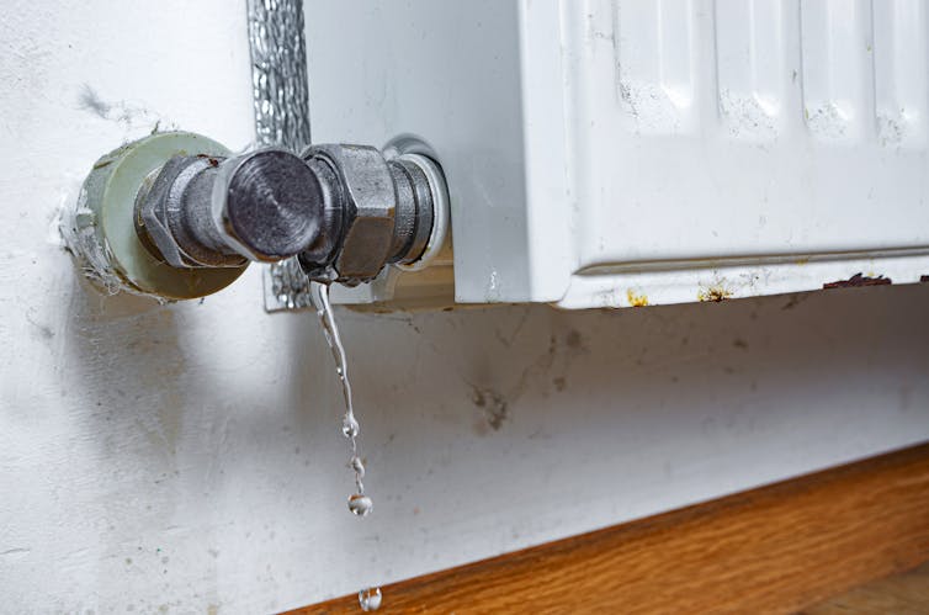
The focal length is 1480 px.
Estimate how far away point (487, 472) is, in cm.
44.6
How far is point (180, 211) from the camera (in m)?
0.325
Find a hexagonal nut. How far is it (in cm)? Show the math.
Position in the image: (362, 208)
Edges: (355, 146), (370, 279)
Size in pixels = √((370 - 355)² + (279 - 146)²) = 134 px
Real size ≈ 2.9 cm
Distance = focal length · real size / size in pixels = 1480 · 2.9 / 134 = 32.0 cm
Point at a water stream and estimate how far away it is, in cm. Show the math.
Position in the image: (346, 425)
Edges: (324, 285), (376, 608)
Size in pixels = √((376 - 324)² + (608 - 285)²) = 327 px
Real size ≈ 7.7 cm
Distance = focal length · real size / size in pixels = 1480 · 7.7 / 327 = 34.9 cm
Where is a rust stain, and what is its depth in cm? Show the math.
Position in the image: (859, 281)
Edges: (823, 285), (892, 280)
Size in pixels = √((892 - 823)² + (285 - 280)²) = 69 px
Real size ≈ 1.7 cm
Distance = focal length · real size / size in pixels = 1480 · 1.7 / 69 = 36.5 cm
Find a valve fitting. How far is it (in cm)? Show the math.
Position in the image: (251, 213)
Edges: (63, 224), (447, 202)
Size in pixels = √((447 - 63)² + (224 - 202)²) = 385 px
Real size ≈ 8.5 cm
Distance = focal length · real size / size in pixels = 1480 · 8.5 / 385 = 32.7 cm
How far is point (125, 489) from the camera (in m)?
0.376
